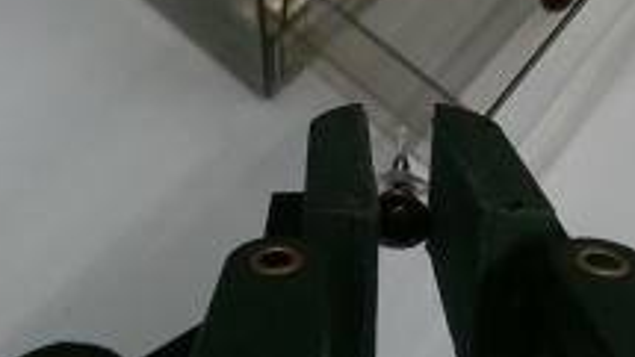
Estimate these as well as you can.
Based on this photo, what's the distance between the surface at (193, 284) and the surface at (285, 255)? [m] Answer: 0.138 metres.
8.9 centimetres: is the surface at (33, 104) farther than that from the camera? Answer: Yes.
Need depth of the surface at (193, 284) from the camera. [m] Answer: 0.206 metres.
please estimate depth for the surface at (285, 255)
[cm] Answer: 7.5 centimetres.
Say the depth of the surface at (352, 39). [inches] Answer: 6.7 inches.
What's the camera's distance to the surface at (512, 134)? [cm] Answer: 22.9 centimetres.
